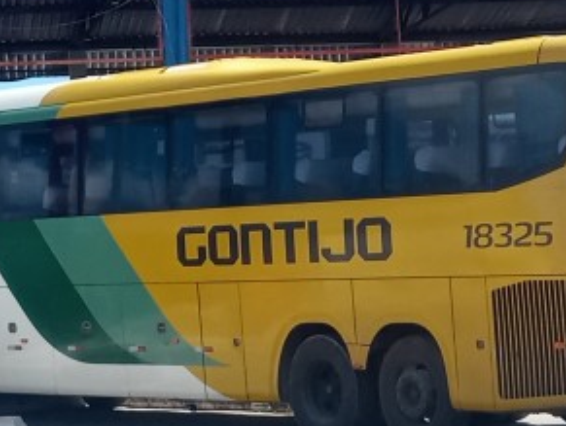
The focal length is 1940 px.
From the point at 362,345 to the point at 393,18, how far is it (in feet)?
60.2

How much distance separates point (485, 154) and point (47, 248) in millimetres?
5613

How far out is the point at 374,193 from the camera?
1641cm

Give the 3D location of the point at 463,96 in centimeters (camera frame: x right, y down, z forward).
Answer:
(147, -95, 1572)

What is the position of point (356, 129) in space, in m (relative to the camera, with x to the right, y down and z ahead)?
(0.63, -0.71, 16.49)

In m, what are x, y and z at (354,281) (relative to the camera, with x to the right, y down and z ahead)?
(0.62, 0.58, 16.61)

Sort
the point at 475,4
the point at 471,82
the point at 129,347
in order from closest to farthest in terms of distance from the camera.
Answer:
the point at 471,82 → the point at 129,347 → the point at 475,4

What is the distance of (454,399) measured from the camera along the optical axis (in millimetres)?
15779

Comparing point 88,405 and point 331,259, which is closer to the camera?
point 331,259

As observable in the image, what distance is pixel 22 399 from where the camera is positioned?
22.0m

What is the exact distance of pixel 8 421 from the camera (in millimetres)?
19436

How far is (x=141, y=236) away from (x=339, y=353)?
8.55ft

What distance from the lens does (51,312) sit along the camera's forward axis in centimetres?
1952

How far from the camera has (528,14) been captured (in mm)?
34832

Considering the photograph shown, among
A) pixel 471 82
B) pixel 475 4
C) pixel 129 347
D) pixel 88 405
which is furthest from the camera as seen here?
pixel 475 4

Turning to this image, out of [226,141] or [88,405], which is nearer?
[226,141]

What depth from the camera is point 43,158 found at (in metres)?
19.4

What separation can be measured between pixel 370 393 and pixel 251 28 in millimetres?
17816

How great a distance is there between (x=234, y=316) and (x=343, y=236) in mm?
1617

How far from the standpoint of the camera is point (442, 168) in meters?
15.9

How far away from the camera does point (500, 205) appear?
15386 millimetres

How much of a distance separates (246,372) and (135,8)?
1518 centimetres

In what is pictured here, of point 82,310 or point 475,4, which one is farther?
point 475,4
